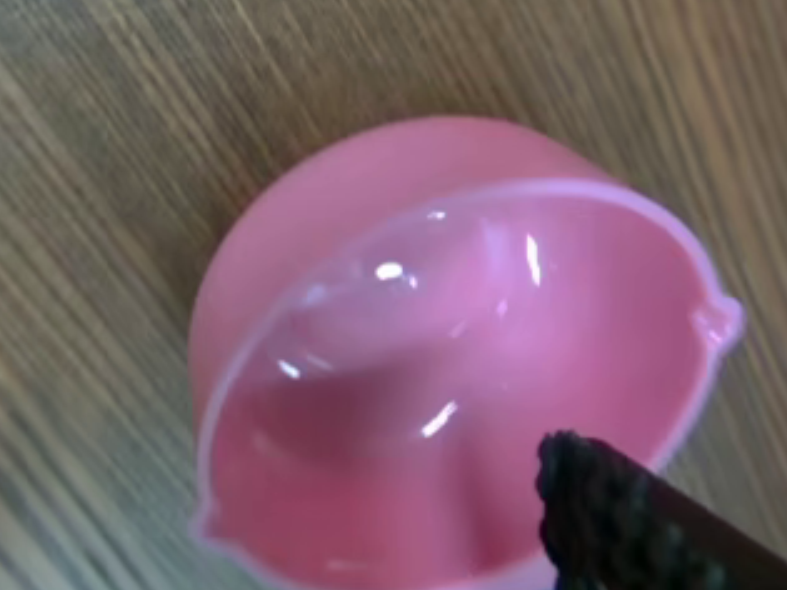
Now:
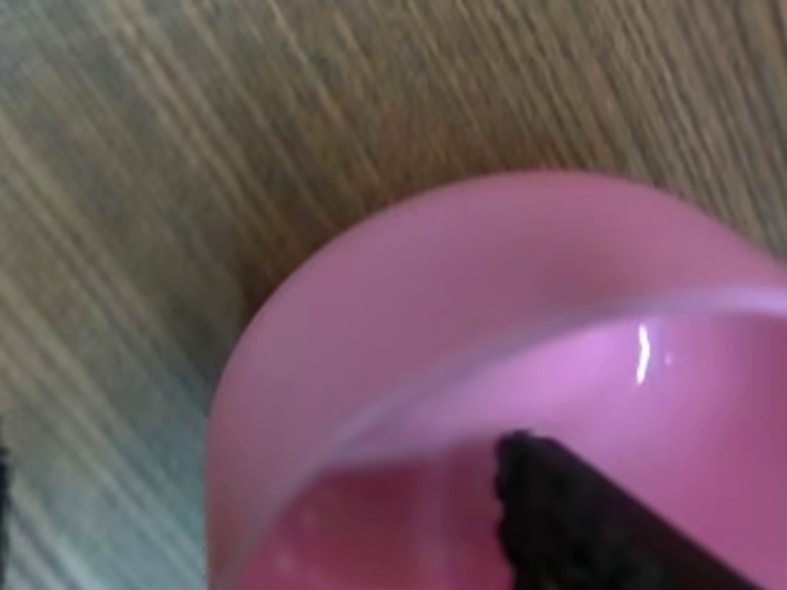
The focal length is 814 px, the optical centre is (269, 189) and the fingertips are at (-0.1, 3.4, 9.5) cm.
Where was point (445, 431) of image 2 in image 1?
[384, 341]
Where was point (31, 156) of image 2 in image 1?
[41, 122]
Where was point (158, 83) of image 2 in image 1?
[143, 62]
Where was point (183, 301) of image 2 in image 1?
[166, 242]
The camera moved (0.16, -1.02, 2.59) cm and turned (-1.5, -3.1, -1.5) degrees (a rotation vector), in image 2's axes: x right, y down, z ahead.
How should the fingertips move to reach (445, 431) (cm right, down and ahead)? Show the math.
Same point in image 1: (384, 341)
Lens distortion: small
Without the rotation = (384, 341) rotated by (1.5, 3.1, 1.5) degrees = (425, 324)
Shift in y = 324 − 431 = -107 px
Pixels from centre = 324 − 189 = 135 px
Depth = (focal length × move down − pixels from centre × move ahead) ÷ shift = (814 × (-1.02) − 135 × 2.59) ÷ (-107) = (-830.28 − 349.65) ÷ (-107) = -1179.93 ÷ (-107) = 11.0 cm
Right of the camera = (x − centre x) × depth ÷ focal length = (445 − 269) × 11.0 ÷ 814 = 2.4 cm
Down from the camera = (y − centre y) × depth ÷ focal length = (431 − 189) × 11.0 ÷ 814 = 3.3 cm
From the fingertips = (right, down, depth) − fingertips = (2.4, 3.3, 11.0) − (-0.1, 3.4, 9.5) = (2.5, -0.1, 1.5) cm
Between the fingers? maybe
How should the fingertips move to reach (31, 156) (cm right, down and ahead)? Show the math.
Same point in image 1: (41, 122)
Lens distortion: small
Without the rotation = (41, 122) rotated by (1.5, 3.1, 1.5) degrees = (89, 96)
Shift in y = 96 − 156 = -60 px
Pixels from centre = 96 − 189 = -93 px
Depth = (focal length × move down − pixels from centre × move ahead) ÷ shift = (814 × (-1.02) − (-93) × 2.59) ÷ (-60) = (-830.28 − (-240.87)) ÷ (-60) = -589.41 ÷ (-60) = 9.8 cm
Right of the camera = (x − centre x) × depth ÷ focal length = (31 − 269) × 9.8 ÷ 814 = -2.9 cm
Down from the camera = (y − centre y) × depth ÷ focal length = (156 − 189) × 9.8 ÷ 814 = -0.4 cm
From the fingertips = (right, down, depth) − fingertips = (-2.9, -0.4, 9.8) − (-0.1, 3.4, 9.5) = (-2.8, -3.8, 0.3) cm
Between the fingers? no
